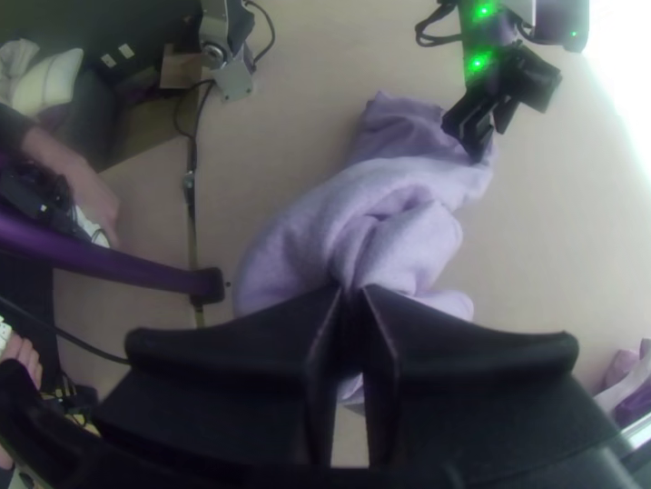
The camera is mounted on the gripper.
Between the spot at pixel (546, 252) and the spot at pixel (295, 93), the nearer to the camera turns out to be the spot at pixel (546, 252).
The range from the camera to the spot at pixel (538, 138) is 35.6 centimeters.
In the real scene, the spot at pixel (538, 138) and the spot at pixel (183, 264) are separated by 54.4 centimeters, point to point.
distance from the spot at pixel (360, 87) to the spot at pixel (108, 344) is roughly 58.5 centimeters
